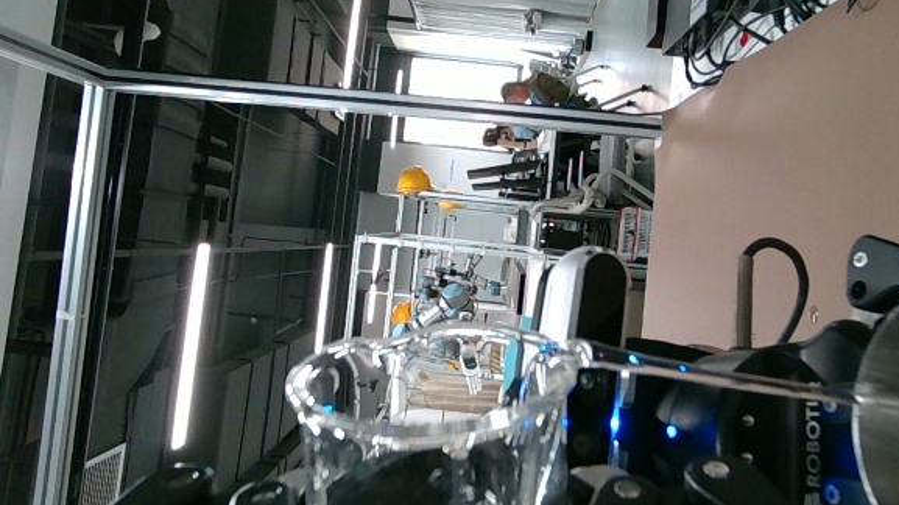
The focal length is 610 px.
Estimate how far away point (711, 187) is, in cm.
92.1
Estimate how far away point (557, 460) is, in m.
0.110
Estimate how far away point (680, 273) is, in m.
1.027
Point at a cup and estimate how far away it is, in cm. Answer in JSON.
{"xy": [433, 429], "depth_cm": 9.4}
